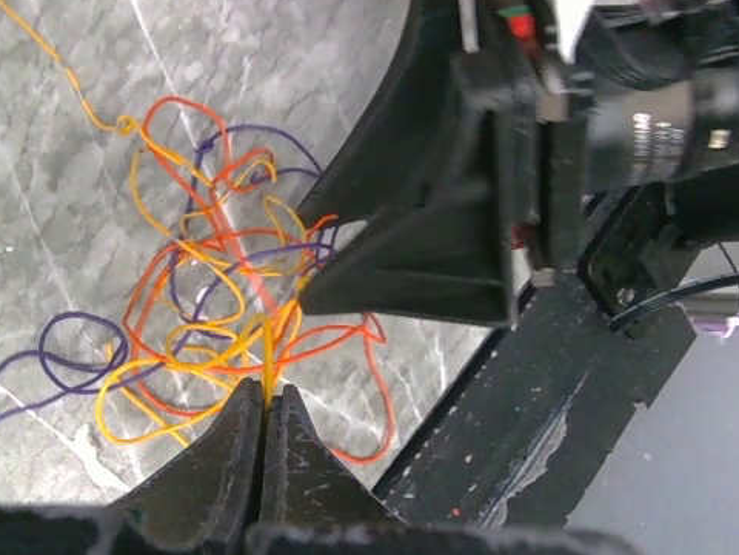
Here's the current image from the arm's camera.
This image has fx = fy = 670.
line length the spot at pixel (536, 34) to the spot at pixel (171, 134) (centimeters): 16.3
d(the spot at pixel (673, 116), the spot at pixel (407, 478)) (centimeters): 22.0
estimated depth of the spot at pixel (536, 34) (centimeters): 18.7
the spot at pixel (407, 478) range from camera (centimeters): 34.9
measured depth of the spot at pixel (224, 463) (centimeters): 9.3
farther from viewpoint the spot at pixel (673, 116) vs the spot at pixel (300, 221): spot at pixel (300, 221)
